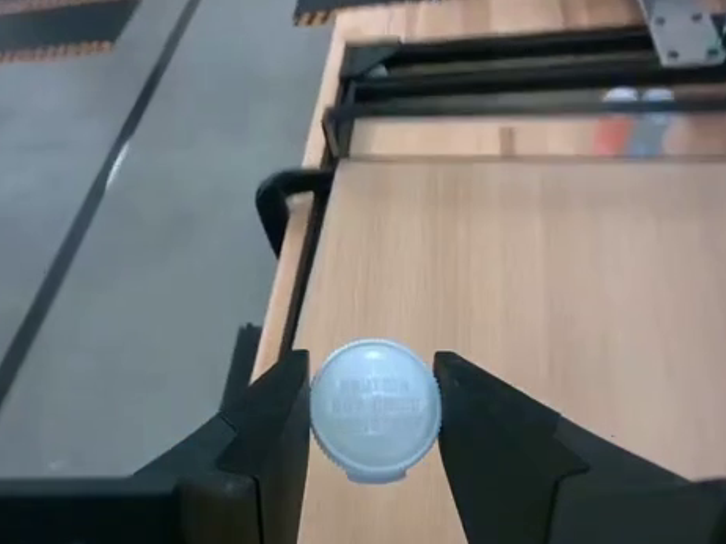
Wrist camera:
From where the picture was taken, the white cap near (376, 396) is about 10 cm away.
